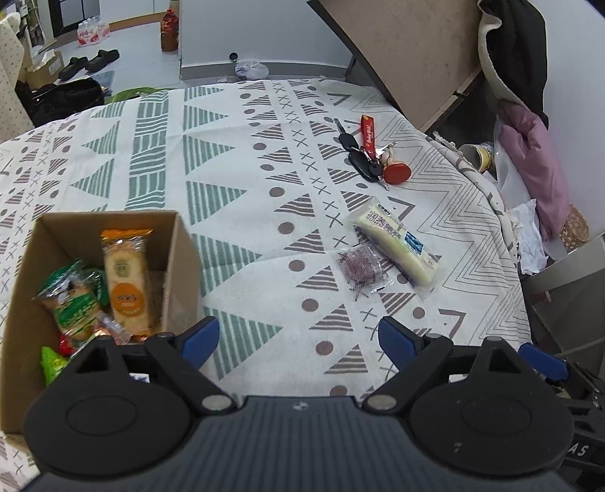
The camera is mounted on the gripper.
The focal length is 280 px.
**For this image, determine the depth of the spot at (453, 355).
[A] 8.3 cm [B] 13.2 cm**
[A]

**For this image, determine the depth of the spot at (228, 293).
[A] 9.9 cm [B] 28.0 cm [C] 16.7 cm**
[B]

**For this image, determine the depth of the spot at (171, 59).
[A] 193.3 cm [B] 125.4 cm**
[B]

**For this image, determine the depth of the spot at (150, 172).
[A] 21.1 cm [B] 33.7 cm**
[B]

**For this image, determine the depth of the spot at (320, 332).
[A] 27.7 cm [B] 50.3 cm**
[A]

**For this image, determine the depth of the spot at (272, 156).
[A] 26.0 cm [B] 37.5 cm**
[B]

